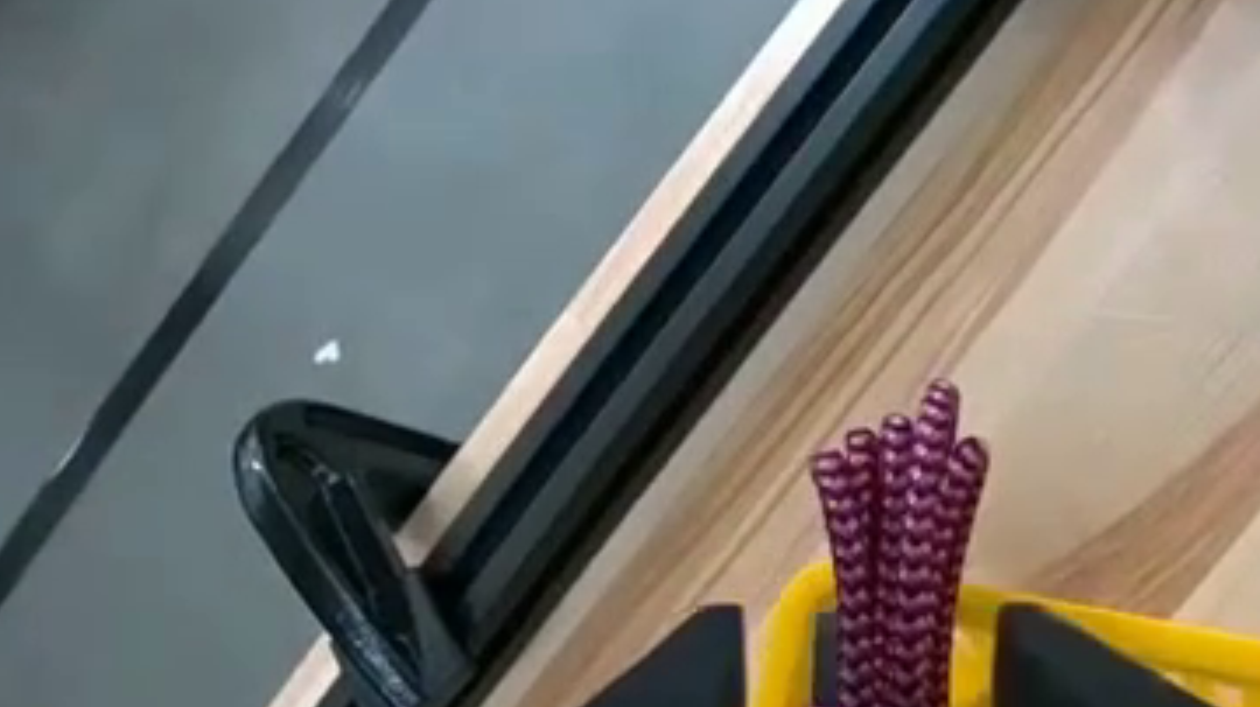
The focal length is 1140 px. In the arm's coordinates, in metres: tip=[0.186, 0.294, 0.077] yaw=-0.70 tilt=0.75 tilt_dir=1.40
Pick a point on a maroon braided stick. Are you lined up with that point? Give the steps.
Maroon braided stick: at (911, 617)
Going straight down, the gripper lands at: (911, 672)
Error right in the image ≈ 0.000 m
Error up in the image ≈ 0.006 m
Image right, in the arm's axes = (cos(yaw), sin(yaw)) = (cos(-0.70), sin(-0.70)) = (0.765, -0.644)
Image up, in the arm's axes = (-sin(yaw), cos(yaw)) = (0.644, 0.765)
Move = error right × image right + error up × image up = 0.000 × (0.765, -0.644) + 0.006 × (0.644, 0.765) = (0.004, 0.005) m
New position = tip + move = (0.186, 0.294) + (0.004, 0.005) = (0.190, 0.299) m
Distance to move = √(0.004² + 0.005²) = 0.006 m
Lined up (within 0.02 m)? 0.006 < 0.02, so yes
